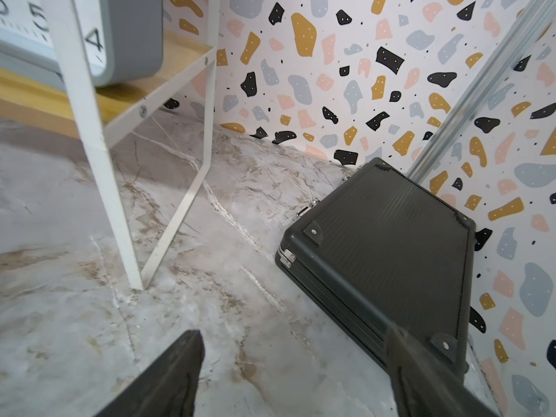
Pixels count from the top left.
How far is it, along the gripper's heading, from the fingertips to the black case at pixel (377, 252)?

0.157m

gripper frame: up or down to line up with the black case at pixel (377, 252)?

Down

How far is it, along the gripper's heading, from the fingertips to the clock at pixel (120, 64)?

0.082m

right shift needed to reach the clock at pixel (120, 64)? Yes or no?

No

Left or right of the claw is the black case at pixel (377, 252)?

Right

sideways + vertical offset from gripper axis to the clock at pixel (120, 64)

0.096m left, 0.096m up

